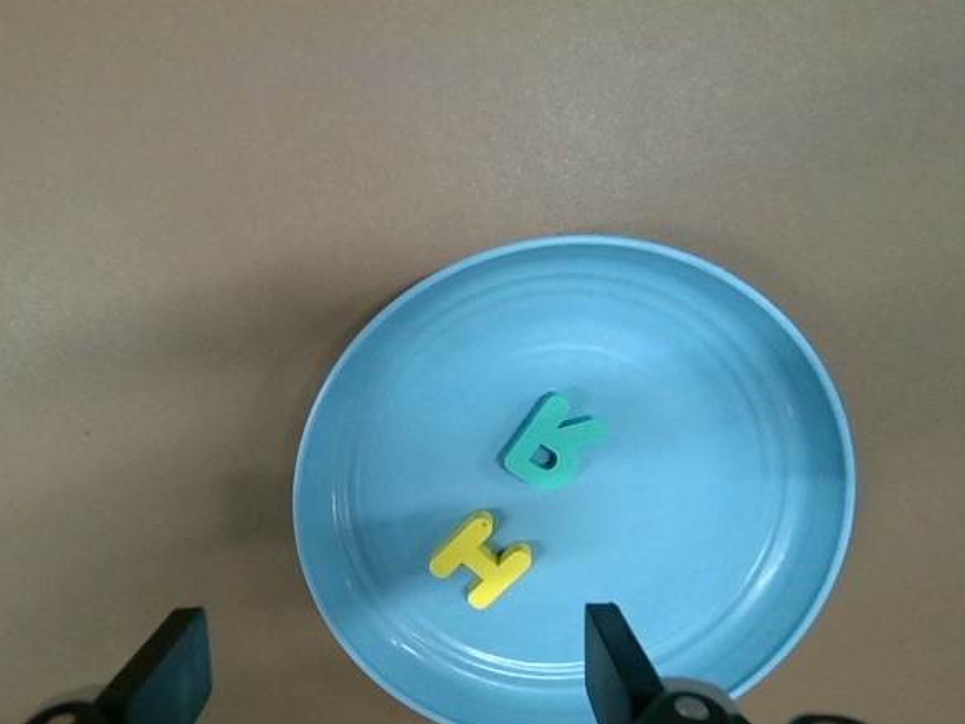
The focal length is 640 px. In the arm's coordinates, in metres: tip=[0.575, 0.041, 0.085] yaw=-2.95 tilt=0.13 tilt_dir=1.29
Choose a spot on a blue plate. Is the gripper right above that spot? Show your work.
Blue plate: pixel (703, 412)
Where the gripper would land: (422, 486)
Error right in the image ≈ 0.103 m
Error up in the image ≈ 0.029 m
Image right, in the arm's axes = (cos(yaw), sin(yaw)) = (cos(-2.95), sin(-2.95)) = (-0.982, -0.190)
Image up, in the arm's axes = (-sin(yaw), cos(yaw)) = (0.190, -0.982)
Move = error right · image right + error up · image up = 0.103 · (-0.982, -0.190) + 0.029 · (0.190, -0.982) = (-0.096, -0.048) m
Goal = tip + move = (0.575, 0.041) + (-0.096, -0.048) = (0.479, -0.007) m
Distance to move = √((-0.096)² + (-0.048)²) = 0.107 m
Lined up (within 0.02 m)? 0.107 ≥ 0.02, so no
